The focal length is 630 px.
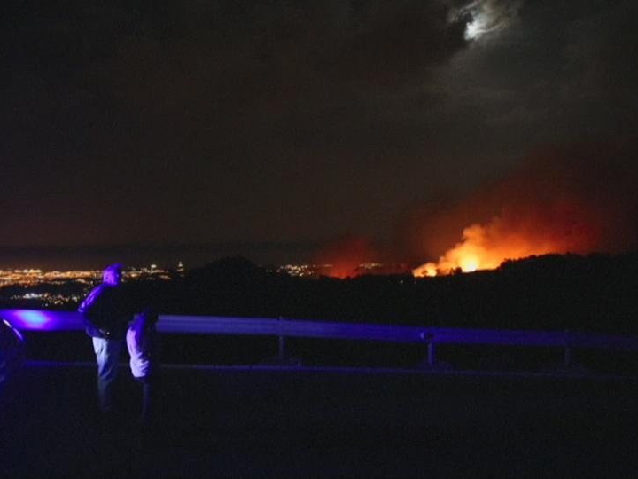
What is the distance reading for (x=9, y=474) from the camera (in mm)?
5164

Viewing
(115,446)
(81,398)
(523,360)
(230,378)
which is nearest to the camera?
(115,446)

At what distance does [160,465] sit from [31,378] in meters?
3.92

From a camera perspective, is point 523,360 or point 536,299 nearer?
point 523,360

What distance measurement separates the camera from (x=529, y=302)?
3262 cm

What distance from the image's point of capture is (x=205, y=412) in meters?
7.26

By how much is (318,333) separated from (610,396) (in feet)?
15.5

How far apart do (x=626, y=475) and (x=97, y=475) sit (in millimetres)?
4640

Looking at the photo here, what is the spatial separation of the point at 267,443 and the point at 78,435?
1.85 metres

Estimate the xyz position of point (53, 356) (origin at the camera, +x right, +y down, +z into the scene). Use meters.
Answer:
(-4.94, 2.17, 11.72)

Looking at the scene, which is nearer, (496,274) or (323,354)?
(323,354)

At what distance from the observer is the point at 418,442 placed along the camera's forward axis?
255 inches

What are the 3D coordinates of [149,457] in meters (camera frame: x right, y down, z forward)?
(-1.52, 1.95, 5.66)

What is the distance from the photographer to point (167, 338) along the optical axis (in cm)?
1855

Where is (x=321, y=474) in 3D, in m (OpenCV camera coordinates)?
(0.02, 2.01, 5.44)

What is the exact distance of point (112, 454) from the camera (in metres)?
5.69

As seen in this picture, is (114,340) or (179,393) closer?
(114,340)

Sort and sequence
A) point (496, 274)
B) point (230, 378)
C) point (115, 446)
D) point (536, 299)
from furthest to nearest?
point (496, 274) → point (536, 299) → point (230, 378) → point (115, 446)

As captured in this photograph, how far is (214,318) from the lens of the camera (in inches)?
439

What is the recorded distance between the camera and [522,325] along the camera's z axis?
26.4m

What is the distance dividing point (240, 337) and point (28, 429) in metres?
12.1

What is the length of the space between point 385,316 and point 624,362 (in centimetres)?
1142

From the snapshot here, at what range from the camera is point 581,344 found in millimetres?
12024
